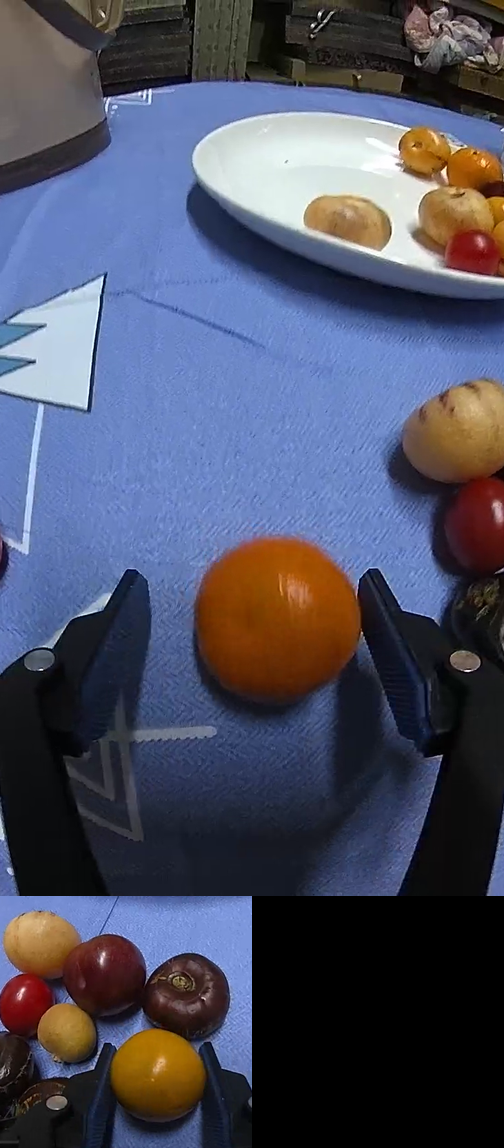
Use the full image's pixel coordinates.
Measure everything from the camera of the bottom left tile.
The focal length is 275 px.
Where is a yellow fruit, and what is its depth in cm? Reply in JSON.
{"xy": [158, 1074], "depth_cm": 9.2}
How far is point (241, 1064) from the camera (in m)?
0.123
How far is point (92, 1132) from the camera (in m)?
0.070
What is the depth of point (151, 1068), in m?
0.093
